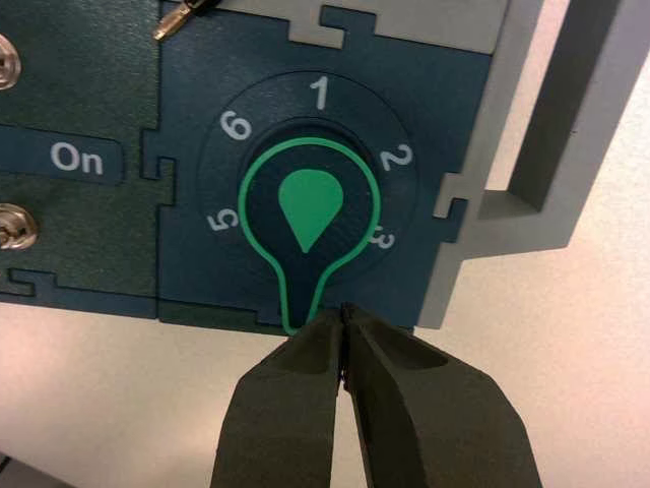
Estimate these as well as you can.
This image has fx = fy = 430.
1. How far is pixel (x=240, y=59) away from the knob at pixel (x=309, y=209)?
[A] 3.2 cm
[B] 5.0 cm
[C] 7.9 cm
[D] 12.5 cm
B
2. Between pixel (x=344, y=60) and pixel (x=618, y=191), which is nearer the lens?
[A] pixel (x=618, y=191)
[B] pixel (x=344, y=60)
B
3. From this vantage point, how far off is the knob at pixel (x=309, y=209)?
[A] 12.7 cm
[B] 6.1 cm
A
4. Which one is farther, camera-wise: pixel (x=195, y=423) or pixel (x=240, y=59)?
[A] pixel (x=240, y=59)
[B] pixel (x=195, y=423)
B
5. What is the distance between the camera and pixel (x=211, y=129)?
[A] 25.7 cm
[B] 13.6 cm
B
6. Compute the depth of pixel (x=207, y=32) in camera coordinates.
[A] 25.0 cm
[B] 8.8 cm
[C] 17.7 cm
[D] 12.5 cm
D
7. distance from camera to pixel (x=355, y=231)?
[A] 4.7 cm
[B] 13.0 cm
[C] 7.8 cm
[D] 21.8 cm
B
